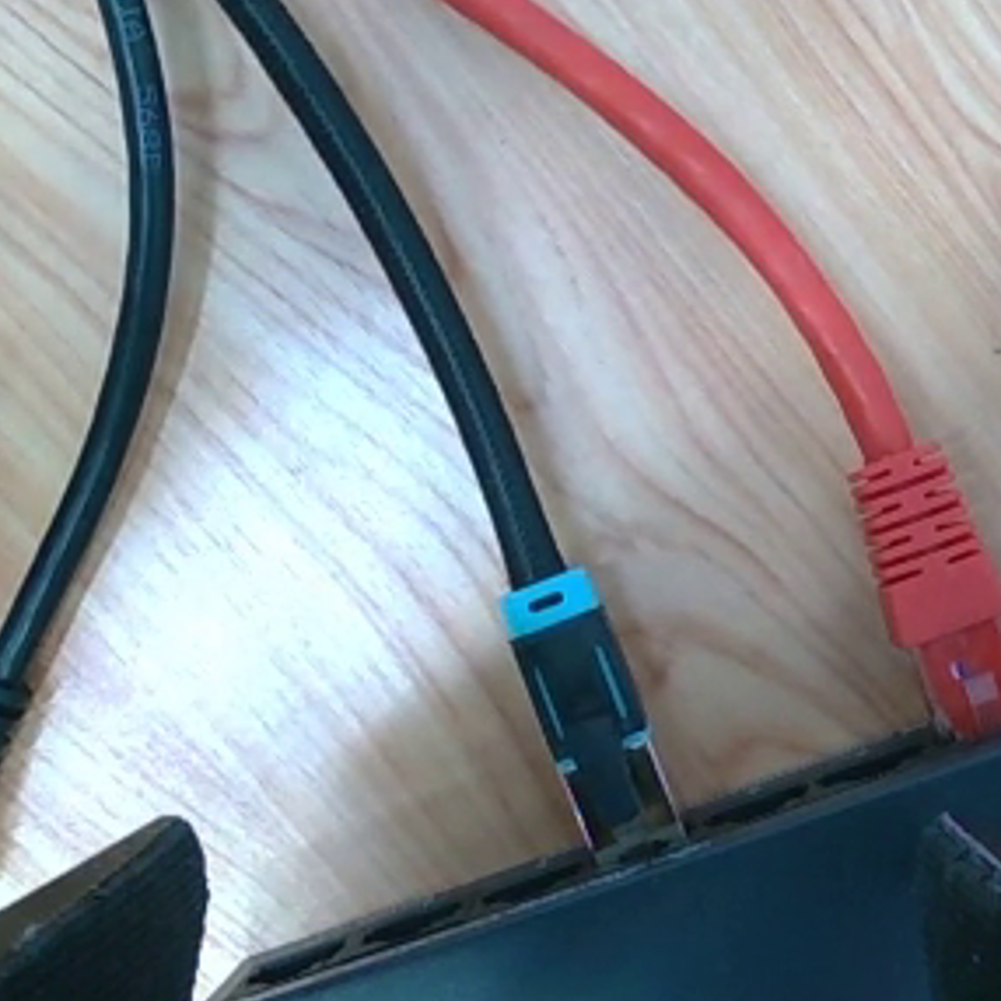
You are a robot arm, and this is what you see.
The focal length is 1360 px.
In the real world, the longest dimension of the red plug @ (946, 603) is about 3 cm.
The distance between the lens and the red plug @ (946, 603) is 15 cm.
